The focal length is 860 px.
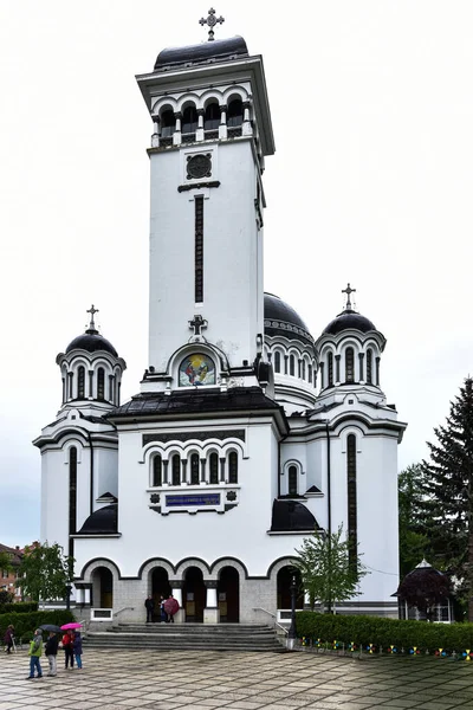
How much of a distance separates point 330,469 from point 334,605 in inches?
248

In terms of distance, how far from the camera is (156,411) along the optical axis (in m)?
31.1

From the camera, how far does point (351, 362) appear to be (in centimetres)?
3628

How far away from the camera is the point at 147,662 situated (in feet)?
72.6

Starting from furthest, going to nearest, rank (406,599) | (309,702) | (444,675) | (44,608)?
1. (44,608)
2. (406,599)
3. (444,675)
4. (309,702)

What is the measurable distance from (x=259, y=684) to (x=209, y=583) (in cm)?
1185

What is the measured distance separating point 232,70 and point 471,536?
20255mm

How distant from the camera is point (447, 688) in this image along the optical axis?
16.6 metres

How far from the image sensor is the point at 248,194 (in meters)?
33.9

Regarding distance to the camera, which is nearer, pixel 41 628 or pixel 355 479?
pixel 41 628

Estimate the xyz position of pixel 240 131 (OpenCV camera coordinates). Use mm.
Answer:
(166, -8942, 34594)

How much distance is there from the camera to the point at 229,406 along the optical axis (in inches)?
1197

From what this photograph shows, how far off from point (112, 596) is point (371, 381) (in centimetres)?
1380

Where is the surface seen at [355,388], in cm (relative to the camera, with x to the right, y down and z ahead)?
(491, 139, 3562)

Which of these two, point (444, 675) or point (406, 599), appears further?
point (406, 599)

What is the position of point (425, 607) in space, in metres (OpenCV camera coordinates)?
(6.22, 8.33, 28.44)

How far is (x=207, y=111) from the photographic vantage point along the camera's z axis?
35344 millimetres

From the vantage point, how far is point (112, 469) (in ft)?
120

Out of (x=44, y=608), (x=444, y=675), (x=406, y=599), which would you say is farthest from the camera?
(x=44, y=608)

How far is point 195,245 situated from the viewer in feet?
111

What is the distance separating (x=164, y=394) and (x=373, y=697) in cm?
1797

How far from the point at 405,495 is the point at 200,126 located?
88.4ft

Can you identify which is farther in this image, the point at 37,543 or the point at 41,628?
the point at 37,543
